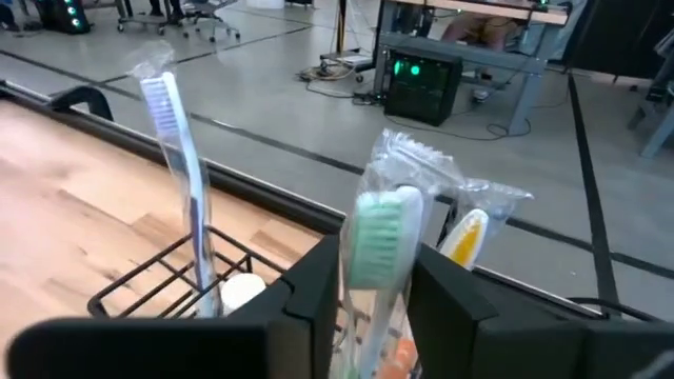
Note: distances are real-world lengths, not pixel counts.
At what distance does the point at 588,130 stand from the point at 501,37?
1.092m

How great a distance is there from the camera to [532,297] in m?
0.295

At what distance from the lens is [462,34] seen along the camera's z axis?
288.4cm

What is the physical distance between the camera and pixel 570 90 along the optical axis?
376.0cm

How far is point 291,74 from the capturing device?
3.452 m

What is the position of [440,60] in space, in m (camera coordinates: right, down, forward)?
(0.770, -0.965, 2.526)

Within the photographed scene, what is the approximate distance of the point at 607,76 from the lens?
418.2 centimetres

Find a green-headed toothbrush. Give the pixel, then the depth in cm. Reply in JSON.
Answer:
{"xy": [379, 227], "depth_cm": 8.2}

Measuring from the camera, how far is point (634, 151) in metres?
2.590

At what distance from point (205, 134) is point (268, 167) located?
61.1 centimetres

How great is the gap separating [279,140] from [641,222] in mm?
2178

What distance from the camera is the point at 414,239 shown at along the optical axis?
8.3cm

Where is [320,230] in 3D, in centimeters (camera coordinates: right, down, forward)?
(-1.7, 4.2, 36.4)

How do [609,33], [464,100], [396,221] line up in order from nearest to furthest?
[396,221], [464,100], [609,33]

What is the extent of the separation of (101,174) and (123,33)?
477.4 cm

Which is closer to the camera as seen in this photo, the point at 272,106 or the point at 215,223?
the point at 215,223

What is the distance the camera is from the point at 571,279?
1.482 metres

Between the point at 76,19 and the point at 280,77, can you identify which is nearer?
the point at 280,77

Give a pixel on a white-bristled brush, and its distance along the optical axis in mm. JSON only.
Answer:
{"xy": [180, 158], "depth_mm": 181}
